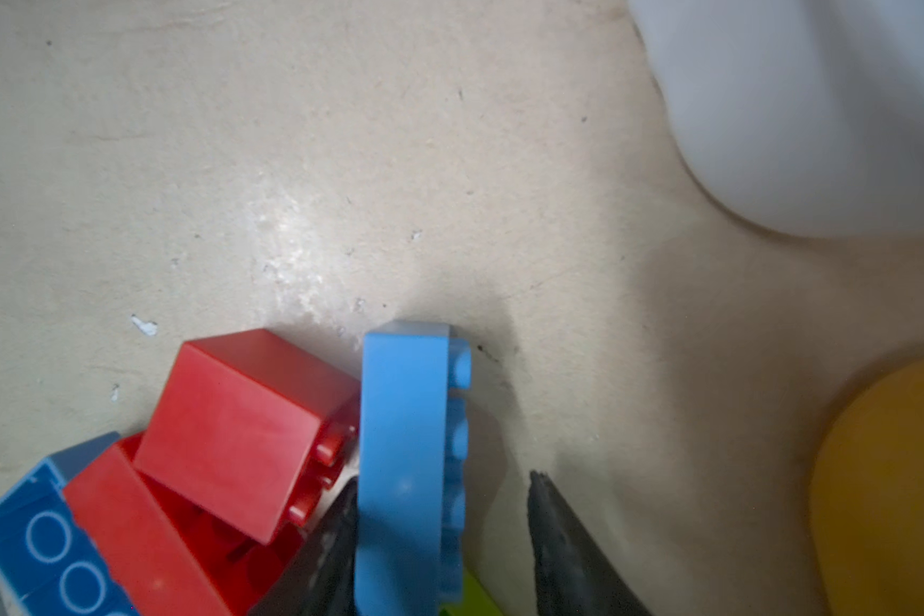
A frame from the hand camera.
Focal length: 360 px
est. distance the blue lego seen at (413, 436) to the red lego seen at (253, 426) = 39 millimeters
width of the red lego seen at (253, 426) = 47 millimeters
